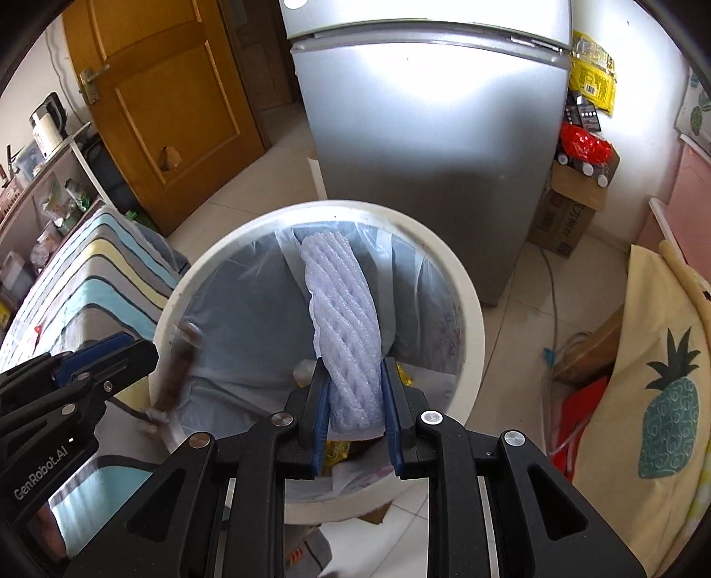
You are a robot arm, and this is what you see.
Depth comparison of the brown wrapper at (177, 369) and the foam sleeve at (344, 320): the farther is the brown wrapper.
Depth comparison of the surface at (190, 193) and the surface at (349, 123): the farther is the surface at (190, 193).
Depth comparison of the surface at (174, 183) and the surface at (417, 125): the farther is the surface at (174, 183).
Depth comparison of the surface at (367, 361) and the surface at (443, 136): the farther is the surface at (443, 136).
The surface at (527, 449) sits 0.058 m from the camera.
